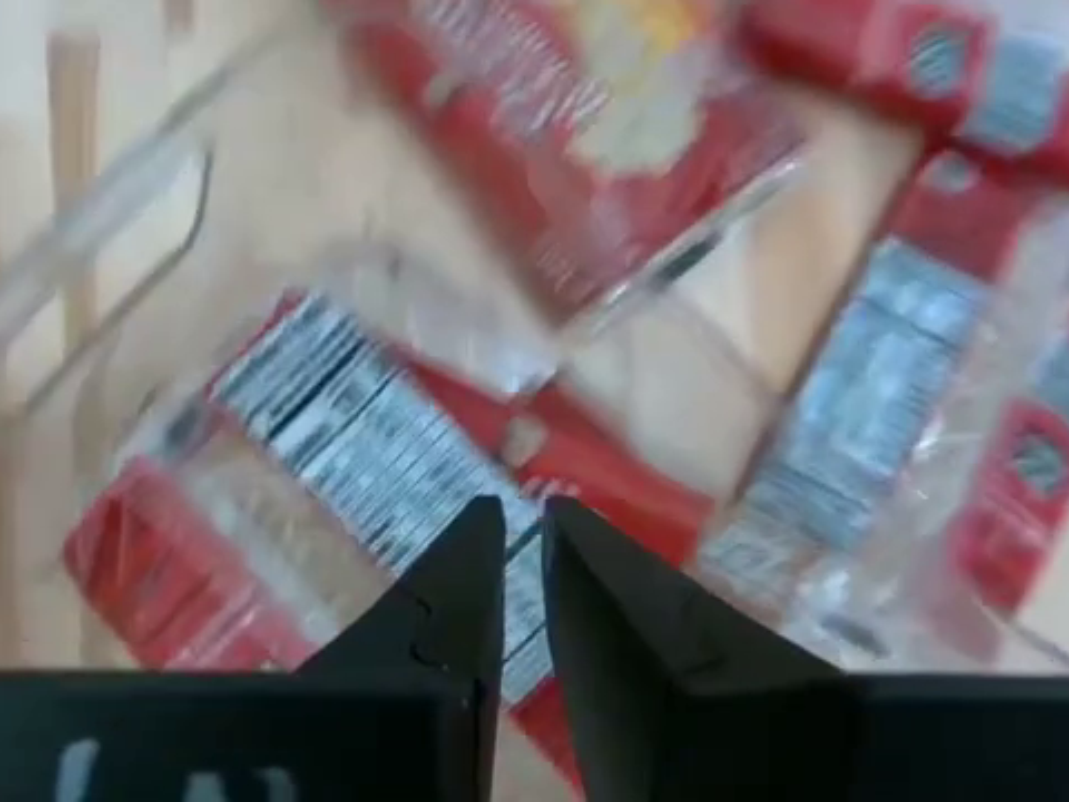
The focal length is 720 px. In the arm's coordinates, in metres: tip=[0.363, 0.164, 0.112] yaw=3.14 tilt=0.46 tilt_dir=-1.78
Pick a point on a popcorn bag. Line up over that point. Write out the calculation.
Popcorn bag: pixel (1018, 76)
Spot straight below the gripper: (451, 494)
Gap right in the image ≈ 0.194 m
Gap up in the image ≈ 0.142 m
Image right, in the arm's axes = (cos(yaw), sin(yaw)) = (cos(3.14), sin(3.14)) = (-1.000, 0.002)
Image up, in the arm's axes = (-sin(yaw), cos(yaw)) = (-0.002, -1.000)
Move = gap right · image right + gap up · image up = 0.194 · (-1.000, 0.002) + 0.142 · (-0.002, -1.000) = (-0.194, -0.142) m
Goal = tip + move = (0.363, 0.164) + (-0.194, -0.142) = (0.169, 0.022) m
Distance to move = √((-0.194)² + (-0.142)²) = 0.240 m
Already lined up (within 0.02 m)? 0.240 ≥ 0.02, so no
